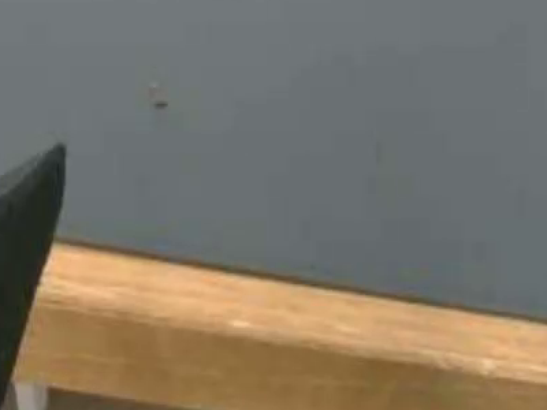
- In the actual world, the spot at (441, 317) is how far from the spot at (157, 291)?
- 7.3 cm
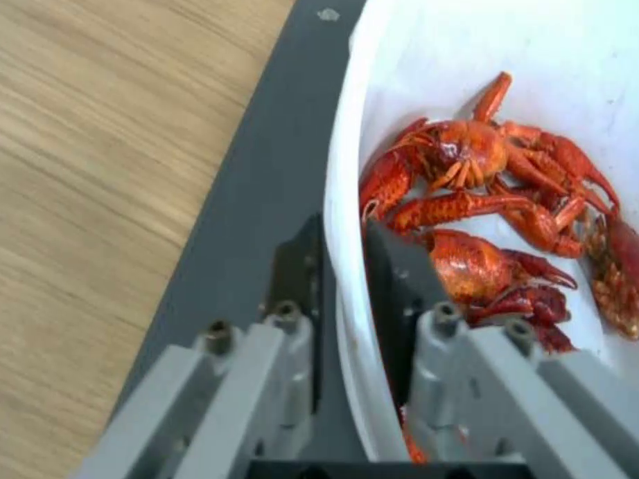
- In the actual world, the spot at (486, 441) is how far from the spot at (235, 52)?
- 20.2 cm
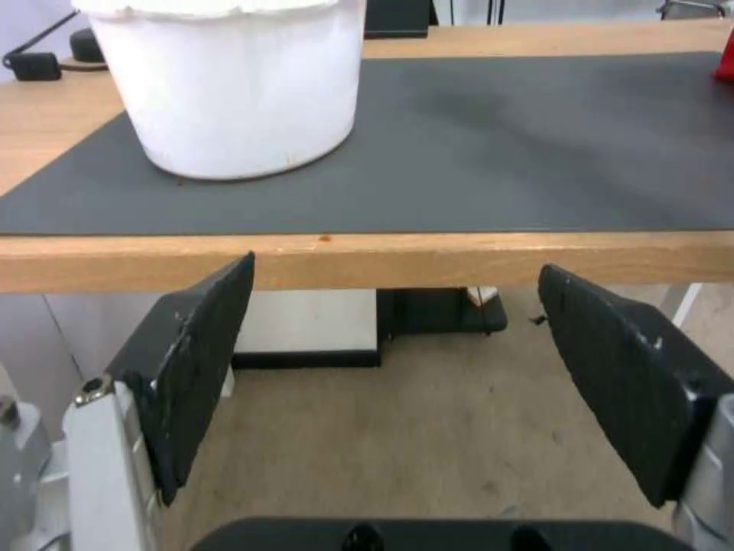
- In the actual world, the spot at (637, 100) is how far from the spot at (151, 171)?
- 50.7 cm
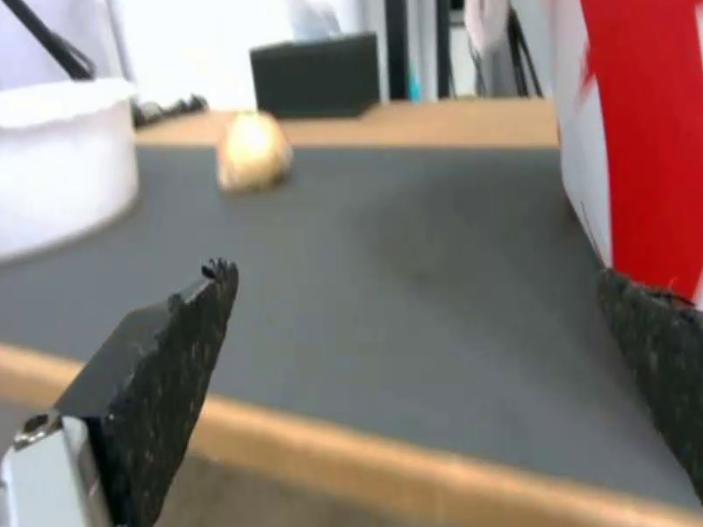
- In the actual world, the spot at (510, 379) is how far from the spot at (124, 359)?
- 19.9 cm
